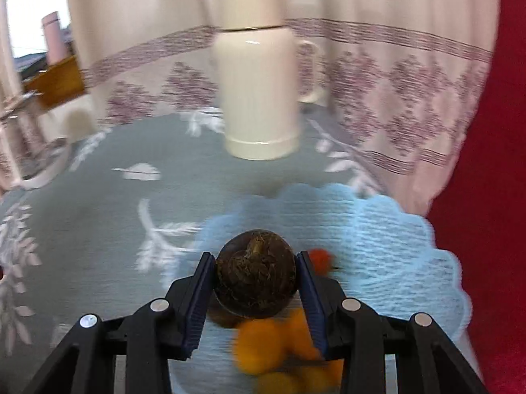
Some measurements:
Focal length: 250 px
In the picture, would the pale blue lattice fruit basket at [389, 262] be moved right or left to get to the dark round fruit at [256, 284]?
Left
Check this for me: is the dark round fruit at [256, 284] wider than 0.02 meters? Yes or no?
Yes
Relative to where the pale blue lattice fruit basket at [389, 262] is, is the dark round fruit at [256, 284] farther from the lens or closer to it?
Closer
